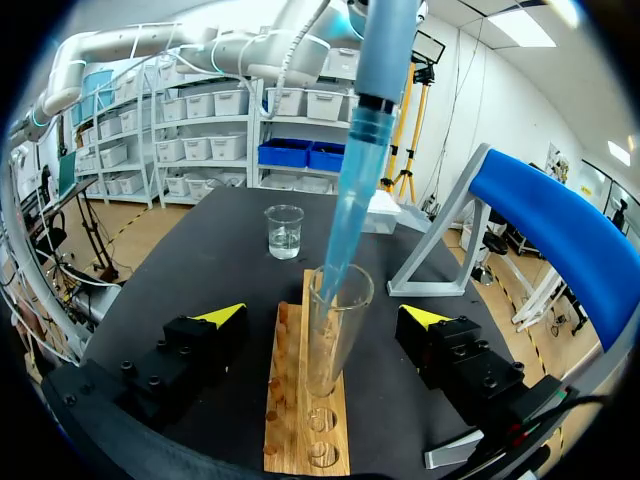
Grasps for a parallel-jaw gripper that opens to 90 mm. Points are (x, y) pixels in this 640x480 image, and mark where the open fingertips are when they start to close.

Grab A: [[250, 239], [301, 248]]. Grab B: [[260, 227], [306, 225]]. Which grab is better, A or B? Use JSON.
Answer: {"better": "B", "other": "slips"}

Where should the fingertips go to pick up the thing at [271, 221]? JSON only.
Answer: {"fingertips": [[259, 227], [308, 228]]}

